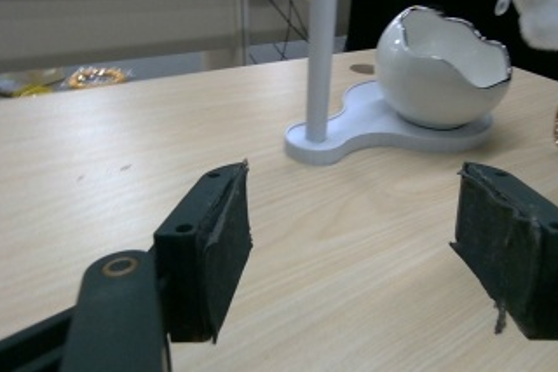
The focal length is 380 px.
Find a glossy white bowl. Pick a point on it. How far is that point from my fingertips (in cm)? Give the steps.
Where the fingertips would meet: at (356, 187), depth ≈ 11.4 cm
Glossy white bowl: at (443, 68), depth ≈ 32.6 cm
Forward = object depth − fingertip depth = 32.6 − 11.4 = 21.2 cm
Right of the fingertips ≈ 9.4 cm
Down from the fingertips ≈ -8.8 cm
Straight-line distance = √(forward² + right² + down²) = √(21.2² + 9.4² + (-8.8)²) = 24.8 cm
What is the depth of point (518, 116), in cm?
46.8
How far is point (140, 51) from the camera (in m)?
1.499
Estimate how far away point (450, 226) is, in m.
0.280
